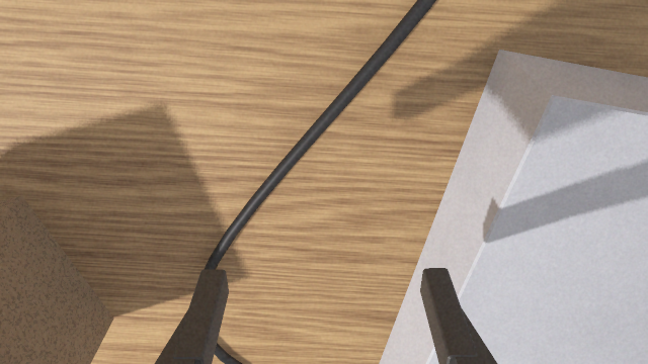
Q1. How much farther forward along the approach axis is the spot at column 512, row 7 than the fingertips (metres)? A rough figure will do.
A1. roughly 0.06 m

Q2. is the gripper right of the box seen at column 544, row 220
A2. nope

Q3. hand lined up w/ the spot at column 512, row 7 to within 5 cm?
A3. nope

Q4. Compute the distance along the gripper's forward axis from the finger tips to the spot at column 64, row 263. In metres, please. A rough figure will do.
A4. roughly 0.06 m

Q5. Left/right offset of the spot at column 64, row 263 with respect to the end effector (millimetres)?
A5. left 126 mm

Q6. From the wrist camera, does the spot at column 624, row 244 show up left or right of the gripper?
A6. right

